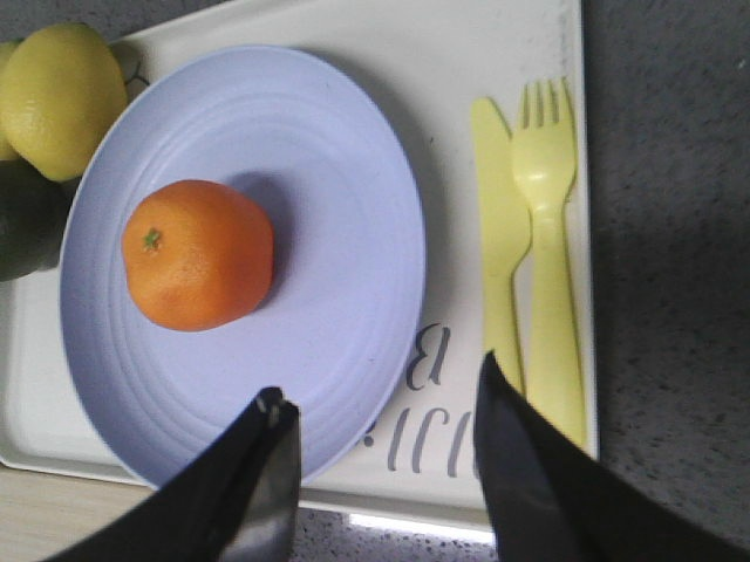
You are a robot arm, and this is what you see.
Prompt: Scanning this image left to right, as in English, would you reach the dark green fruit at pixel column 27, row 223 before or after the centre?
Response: Before

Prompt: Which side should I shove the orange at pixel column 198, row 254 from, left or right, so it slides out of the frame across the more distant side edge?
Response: Left

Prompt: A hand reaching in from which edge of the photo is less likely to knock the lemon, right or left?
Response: Right

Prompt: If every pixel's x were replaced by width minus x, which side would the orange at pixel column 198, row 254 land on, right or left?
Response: Right

